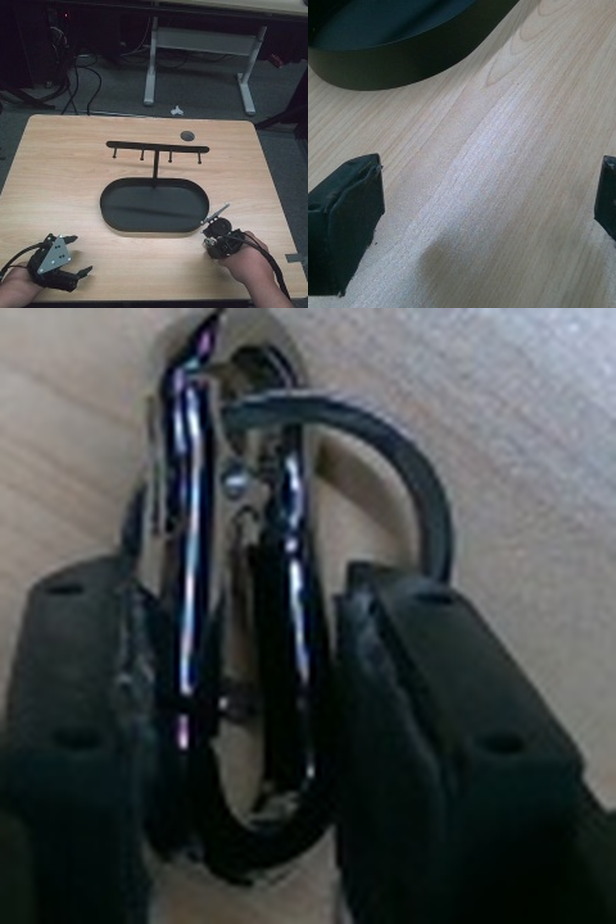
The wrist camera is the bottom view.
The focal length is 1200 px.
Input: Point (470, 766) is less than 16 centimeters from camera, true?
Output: yes
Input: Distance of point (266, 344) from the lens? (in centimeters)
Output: 10.8
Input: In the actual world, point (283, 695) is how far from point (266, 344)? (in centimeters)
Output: 3.5
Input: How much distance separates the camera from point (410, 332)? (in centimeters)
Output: 11.2
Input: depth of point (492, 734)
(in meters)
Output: 0.073
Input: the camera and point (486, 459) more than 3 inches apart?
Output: yes
